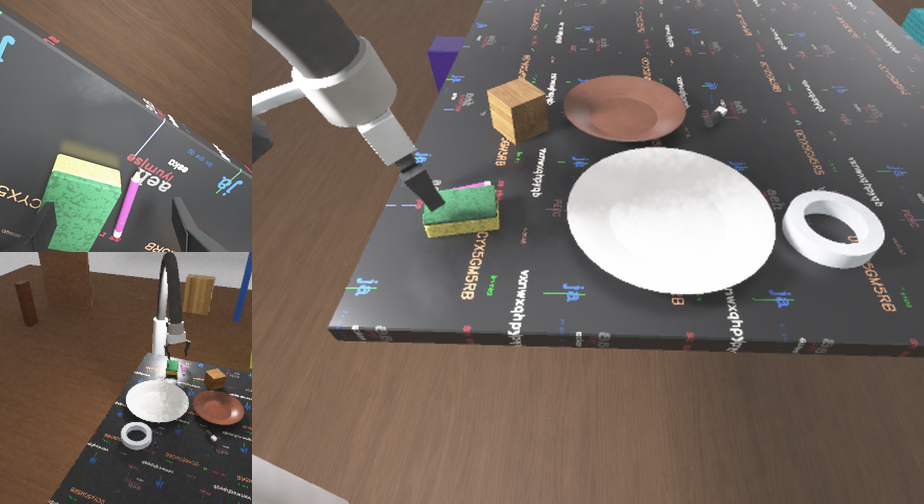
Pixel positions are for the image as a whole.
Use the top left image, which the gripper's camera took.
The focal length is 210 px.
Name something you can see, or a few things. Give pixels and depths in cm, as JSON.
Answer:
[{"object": "sponge", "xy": [80, 201], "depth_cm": 16.9}, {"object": "pen", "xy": [127, 204], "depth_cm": 20.2}]

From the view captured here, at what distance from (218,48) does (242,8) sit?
19.7 centimetres

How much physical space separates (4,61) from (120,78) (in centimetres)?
98.1

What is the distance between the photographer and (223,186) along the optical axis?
21.4 centimetres

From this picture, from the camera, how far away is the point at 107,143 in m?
0.178

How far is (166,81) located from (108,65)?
1.056 feet

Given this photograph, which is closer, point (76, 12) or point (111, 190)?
point (111, 190)

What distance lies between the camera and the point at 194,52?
107.0 cm

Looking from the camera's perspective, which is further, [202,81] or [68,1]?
[202,81]

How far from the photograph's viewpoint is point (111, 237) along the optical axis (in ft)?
0.777

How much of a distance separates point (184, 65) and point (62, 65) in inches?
41.34

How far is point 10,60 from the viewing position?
141 millimetres

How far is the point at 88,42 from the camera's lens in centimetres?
100.4

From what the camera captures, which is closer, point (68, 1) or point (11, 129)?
point (11, 129)

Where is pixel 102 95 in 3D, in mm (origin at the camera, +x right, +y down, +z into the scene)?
(-17, -23, 158)

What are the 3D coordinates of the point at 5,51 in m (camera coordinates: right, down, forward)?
(-0.079, -0.049, 0.138)

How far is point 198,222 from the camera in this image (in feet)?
0.779

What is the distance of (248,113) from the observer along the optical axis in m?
1.264
